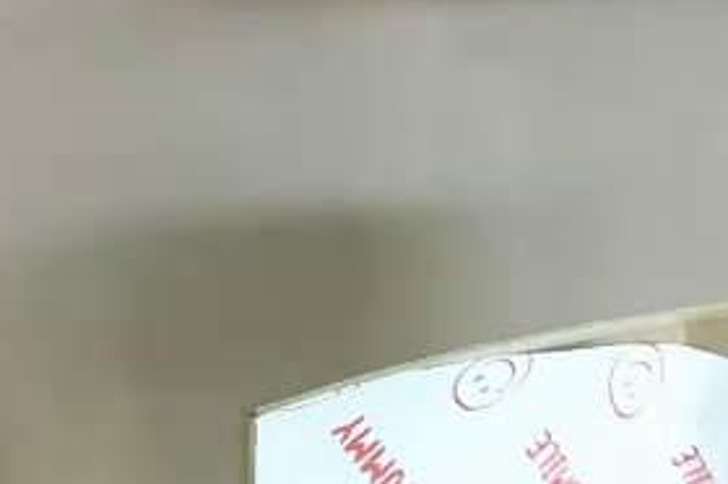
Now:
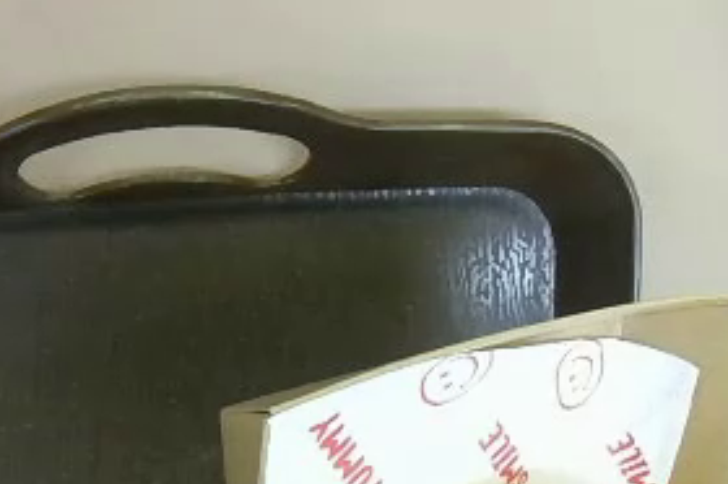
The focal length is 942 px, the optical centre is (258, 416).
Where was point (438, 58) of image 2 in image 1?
out of view
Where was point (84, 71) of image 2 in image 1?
out of view
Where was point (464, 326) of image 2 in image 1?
out of view
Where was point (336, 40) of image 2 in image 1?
out of view
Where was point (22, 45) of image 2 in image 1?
out of view
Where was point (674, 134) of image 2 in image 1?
out of view
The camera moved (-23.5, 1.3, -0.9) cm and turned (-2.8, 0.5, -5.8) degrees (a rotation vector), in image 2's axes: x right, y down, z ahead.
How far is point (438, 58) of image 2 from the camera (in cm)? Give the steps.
In image 1: out of view, so can't triangulate
Depth ≈ 27.9 cm
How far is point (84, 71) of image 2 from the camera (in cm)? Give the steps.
In image 1: out of view, so can't triangulate
Depth ≈ 27.1 cm
